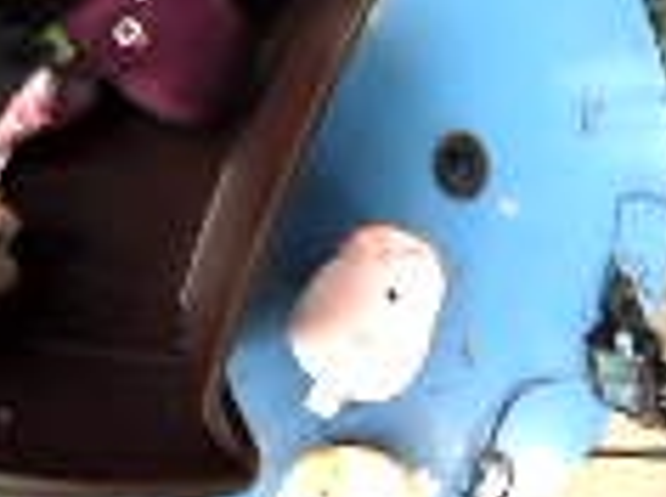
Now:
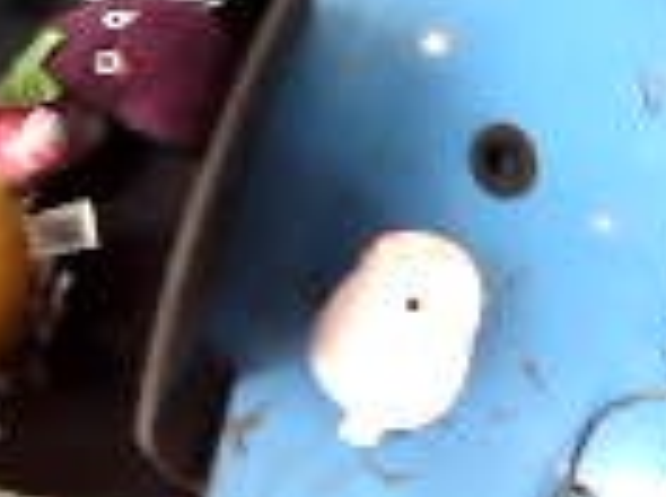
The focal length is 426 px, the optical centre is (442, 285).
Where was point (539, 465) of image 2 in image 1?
[464, 434]
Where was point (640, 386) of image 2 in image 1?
[552, 369]
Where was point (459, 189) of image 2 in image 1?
[421, 189]
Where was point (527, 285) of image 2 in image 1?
[470, 277]
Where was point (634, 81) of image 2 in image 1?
[576, 100]
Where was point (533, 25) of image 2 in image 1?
[499, 40]
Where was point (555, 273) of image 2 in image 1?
[492, 267]
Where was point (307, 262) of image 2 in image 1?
[281, 245]
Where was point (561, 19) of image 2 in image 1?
[523, 37]
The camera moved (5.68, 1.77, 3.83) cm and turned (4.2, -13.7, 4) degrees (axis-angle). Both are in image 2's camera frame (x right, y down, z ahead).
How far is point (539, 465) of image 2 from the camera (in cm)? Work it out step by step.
Same point in image 1: (464, 434)
Lens distortion: too large to triangulate
Estimated depth ~ 43.1 cm
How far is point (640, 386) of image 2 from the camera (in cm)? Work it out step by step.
Same point in image 1: (552, 369)
Lens distortion: too large to triangulate
Estimated depth ~ 48.4 cm
